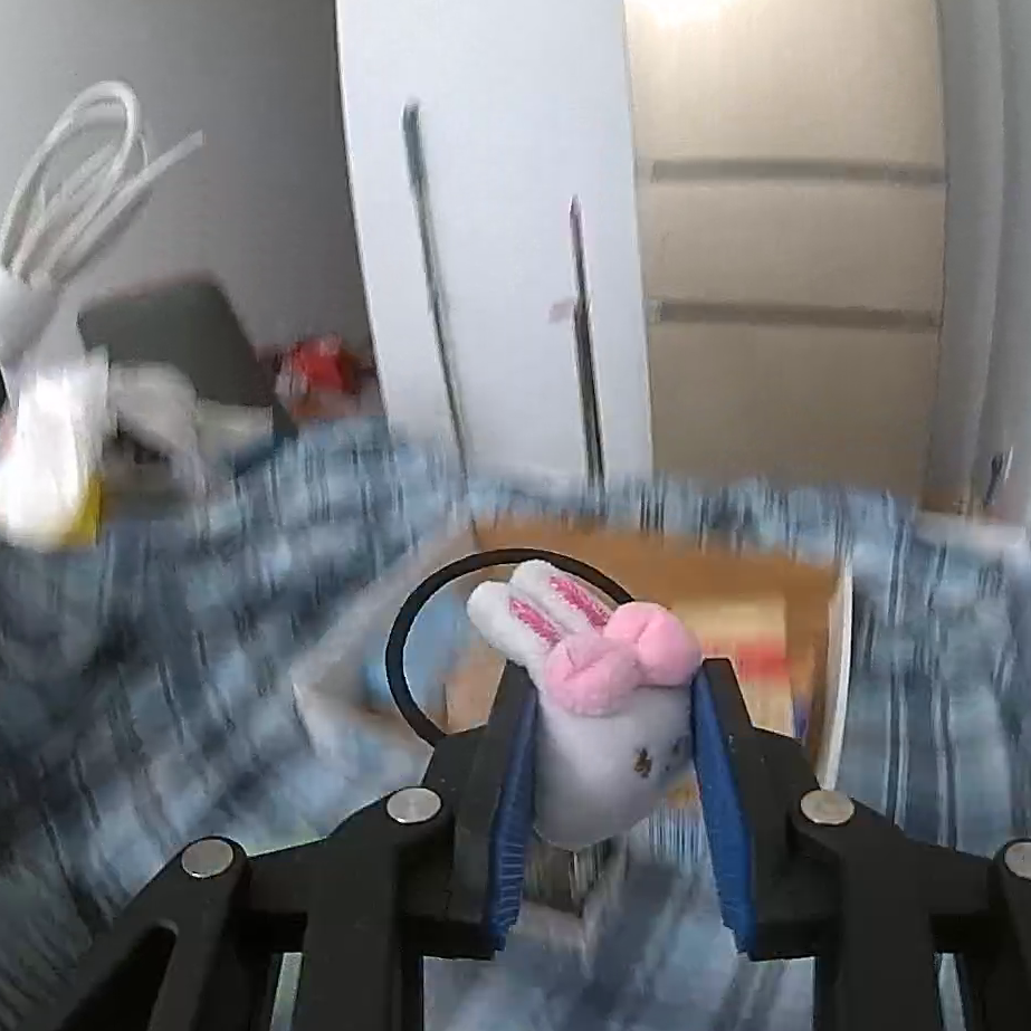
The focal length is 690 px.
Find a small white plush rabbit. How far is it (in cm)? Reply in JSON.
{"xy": [610, 674], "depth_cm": 10.4}
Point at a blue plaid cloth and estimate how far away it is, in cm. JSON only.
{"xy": [69, 714], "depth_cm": 28.9}
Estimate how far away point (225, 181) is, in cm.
248.5
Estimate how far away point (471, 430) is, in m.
1.98
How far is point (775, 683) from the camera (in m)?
0.28
